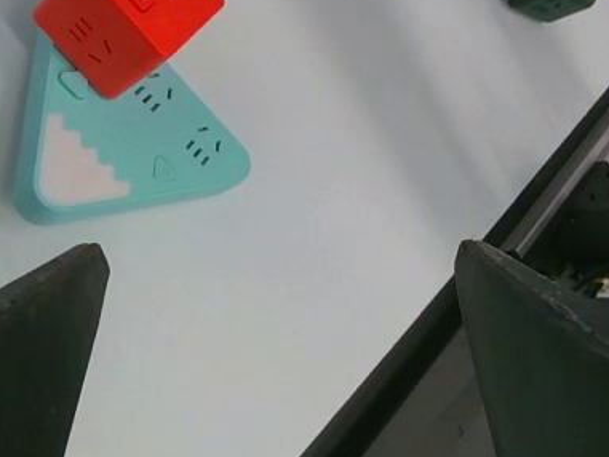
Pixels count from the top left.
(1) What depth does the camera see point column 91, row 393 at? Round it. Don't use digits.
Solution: thirty-five centimetres
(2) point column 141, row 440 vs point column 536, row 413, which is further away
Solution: point column 141, row 440
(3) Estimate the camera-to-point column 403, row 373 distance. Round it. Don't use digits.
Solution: forty-eight centimetres
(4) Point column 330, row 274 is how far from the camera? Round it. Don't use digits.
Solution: forty-four centimetres
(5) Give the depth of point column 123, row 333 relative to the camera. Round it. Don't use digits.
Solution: thirty-six centimetres
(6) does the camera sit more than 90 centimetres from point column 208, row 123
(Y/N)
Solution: N
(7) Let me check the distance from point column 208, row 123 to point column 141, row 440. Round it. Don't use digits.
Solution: nineteen centimetres
